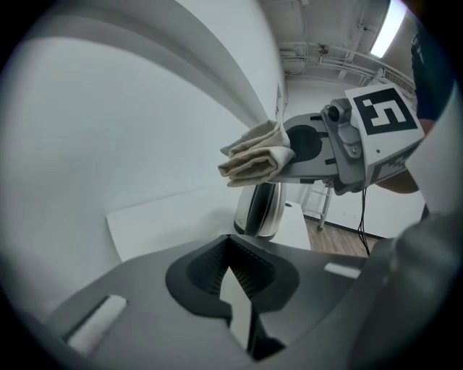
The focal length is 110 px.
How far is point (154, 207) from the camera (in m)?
0.36
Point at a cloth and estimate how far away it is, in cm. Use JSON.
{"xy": [261, 153], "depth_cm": 10.4}
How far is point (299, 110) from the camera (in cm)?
166.5
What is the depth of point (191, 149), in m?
0.50
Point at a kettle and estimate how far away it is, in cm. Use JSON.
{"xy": [261, 203], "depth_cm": 21.0}
